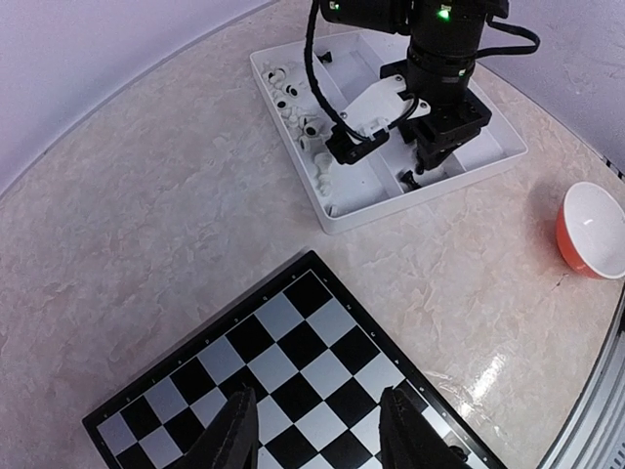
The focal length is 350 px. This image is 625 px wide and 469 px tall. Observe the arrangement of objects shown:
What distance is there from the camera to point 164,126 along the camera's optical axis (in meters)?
0.398

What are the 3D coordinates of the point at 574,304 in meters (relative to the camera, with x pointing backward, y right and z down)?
(-0.309, 0.297, 0.079)

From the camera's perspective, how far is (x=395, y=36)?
1.487 ft

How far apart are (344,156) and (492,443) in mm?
304

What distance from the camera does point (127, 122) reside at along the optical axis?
0.403m

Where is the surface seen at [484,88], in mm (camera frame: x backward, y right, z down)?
(-443, 257, -220)

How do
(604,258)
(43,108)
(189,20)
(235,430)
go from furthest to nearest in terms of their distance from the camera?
(189,20)
(43,108)
(604,258)
(235,430)

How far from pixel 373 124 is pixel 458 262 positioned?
16.3 cm

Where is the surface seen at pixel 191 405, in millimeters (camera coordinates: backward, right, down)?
(-255, -103, 143)

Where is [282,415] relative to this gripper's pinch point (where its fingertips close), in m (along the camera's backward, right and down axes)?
(-0.160, -0.027, 0.096)

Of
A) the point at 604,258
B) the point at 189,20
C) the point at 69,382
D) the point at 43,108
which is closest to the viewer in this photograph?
the point at 69,382

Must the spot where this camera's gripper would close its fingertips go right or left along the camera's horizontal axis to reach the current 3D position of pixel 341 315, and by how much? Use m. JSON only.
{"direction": "right", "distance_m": 0.022}

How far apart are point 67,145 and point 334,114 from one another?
15.04 inches

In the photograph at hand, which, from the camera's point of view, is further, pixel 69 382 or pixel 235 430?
pixel 69 382

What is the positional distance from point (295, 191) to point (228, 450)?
0.308m

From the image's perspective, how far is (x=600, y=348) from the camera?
0.941ft

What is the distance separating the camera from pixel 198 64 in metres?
0.449

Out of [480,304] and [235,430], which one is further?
[480,304]

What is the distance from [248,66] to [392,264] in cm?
33.5

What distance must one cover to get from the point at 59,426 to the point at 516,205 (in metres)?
0.562

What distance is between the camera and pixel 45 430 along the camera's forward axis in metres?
0.244

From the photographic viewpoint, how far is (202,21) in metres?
0.487

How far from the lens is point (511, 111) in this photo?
426 mm

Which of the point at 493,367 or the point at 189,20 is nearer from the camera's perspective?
the point at 493,367

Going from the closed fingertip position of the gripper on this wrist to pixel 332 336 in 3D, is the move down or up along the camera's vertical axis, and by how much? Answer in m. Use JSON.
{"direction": "down", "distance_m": 0.035}

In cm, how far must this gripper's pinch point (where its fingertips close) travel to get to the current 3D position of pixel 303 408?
18.7

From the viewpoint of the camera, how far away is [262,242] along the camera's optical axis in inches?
13.18
